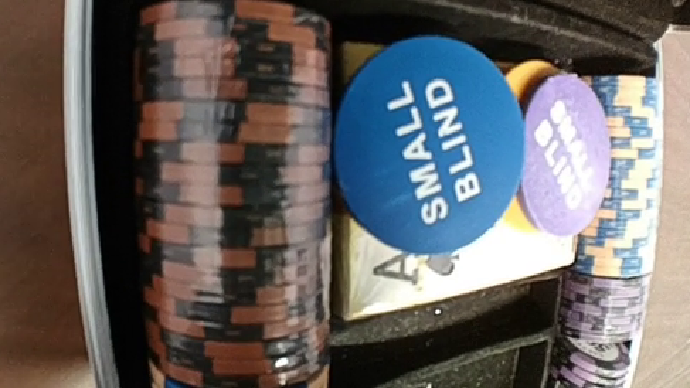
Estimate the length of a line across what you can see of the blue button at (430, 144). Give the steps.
Real size ~ 4.6 cm
Edges: (430, 37), (430, 255)
Apparent size = 255 - 37 = 218 px
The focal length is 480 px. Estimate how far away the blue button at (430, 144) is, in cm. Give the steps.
Depth = focal length * real size / apparent size = 480 * 4.6 / 218 = 10.1 cm
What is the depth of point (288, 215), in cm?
8.0
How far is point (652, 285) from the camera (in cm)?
22.4
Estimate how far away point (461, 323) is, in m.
0.142
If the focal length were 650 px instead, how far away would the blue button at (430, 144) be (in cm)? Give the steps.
Depth = focal length * real size / apparent size = 650 * 4.6 / 218 = 13.7 cm
